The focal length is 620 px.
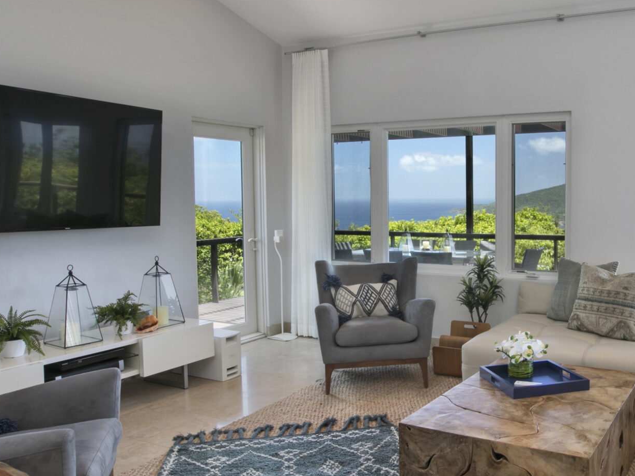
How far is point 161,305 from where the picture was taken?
4.88 metres

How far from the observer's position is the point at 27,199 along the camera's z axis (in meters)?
4.13

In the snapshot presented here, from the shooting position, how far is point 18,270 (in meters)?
4.28

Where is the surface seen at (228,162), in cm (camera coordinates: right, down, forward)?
(-75, -67, 593)

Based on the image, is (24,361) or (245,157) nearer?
(24,361)

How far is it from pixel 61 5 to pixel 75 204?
1301mm

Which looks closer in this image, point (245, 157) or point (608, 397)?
point (608, 397)

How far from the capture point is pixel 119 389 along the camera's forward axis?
282 centimetres

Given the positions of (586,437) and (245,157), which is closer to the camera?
(586,437)

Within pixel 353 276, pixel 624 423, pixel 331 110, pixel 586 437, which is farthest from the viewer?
pixel 331 110

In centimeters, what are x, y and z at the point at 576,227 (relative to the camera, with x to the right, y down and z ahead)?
(205, -8, 463)

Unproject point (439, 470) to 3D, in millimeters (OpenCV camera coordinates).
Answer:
(492, 929, 2387)

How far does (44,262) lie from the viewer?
442 centimetres

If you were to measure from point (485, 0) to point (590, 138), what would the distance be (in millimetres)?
1329

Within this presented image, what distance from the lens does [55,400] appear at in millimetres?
2753

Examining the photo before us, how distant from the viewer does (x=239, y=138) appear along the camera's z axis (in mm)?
6046

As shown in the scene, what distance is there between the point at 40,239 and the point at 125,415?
1270 millimetres

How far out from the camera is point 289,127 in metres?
6.28

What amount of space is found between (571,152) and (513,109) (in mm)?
621

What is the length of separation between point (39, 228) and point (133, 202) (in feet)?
2.36

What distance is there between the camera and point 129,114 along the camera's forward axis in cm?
468

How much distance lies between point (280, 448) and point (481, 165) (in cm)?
308

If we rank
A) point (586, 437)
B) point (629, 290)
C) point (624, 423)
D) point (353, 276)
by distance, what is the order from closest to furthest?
1. point (586, 437)
2. point (624, 423)
3. point (629, 290)
4. point (353, 276)
